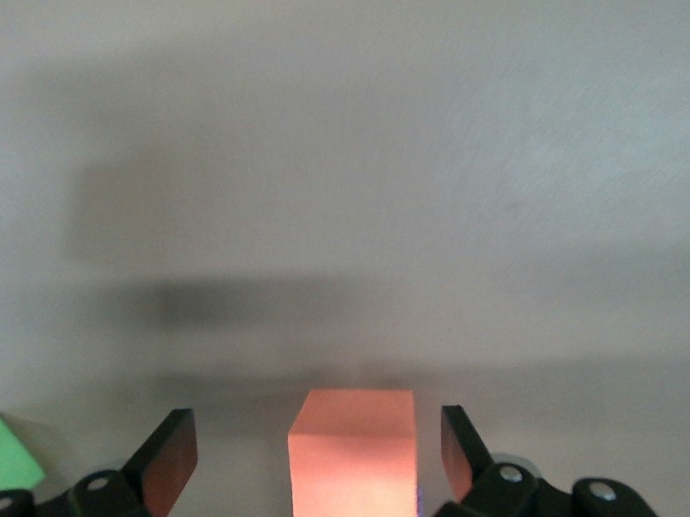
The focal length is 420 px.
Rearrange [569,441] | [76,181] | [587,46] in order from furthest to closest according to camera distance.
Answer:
1. [76,181]
2. [569,441]
3. [587,46]

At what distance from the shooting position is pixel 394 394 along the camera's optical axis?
246 mm

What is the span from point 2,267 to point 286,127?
0.717 ft

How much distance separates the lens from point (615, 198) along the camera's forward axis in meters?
0.22

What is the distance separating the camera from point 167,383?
27.2 centimetres

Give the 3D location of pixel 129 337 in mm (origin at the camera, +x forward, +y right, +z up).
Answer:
(273, -143, -51)

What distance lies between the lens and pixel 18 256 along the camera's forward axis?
278 millimetres

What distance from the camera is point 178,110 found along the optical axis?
9.91 inches

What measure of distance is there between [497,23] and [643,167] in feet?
0.36

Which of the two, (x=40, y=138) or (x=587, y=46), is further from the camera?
(x=40, y=138)

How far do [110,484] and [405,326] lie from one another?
17.2 cm

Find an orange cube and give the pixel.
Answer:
(354, 452)

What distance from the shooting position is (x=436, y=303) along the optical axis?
0.24m

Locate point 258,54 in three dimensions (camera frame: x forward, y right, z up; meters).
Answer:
(0.241, -0.052, 0.120)

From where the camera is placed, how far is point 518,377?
239 mm

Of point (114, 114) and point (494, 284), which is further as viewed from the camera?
point (114, 114)

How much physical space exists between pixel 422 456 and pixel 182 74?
0.27 m

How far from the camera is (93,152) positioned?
263 millimetres
